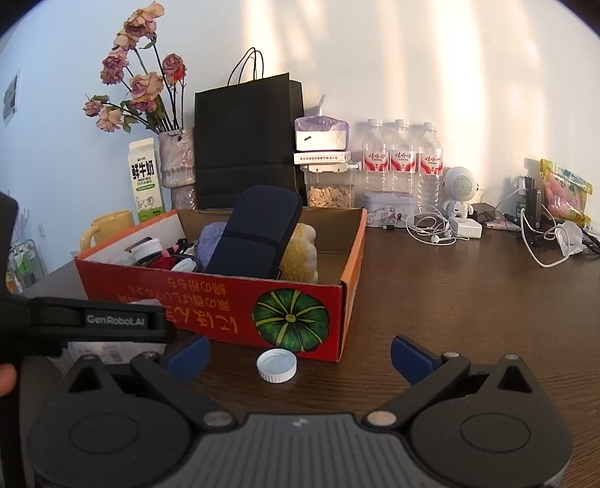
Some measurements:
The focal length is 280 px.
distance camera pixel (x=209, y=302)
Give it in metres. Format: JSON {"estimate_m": 0.216}
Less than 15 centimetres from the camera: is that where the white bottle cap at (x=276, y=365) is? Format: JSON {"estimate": false}
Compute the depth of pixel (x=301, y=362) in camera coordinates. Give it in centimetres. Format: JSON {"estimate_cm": 21.5}
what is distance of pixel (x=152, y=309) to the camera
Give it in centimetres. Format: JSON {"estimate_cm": 14.1}
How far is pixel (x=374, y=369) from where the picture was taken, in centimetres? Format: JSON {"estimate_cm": 20.3}
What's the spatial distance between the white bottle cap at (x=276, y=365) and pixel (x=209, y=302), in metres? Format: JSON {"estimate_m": 0.073}
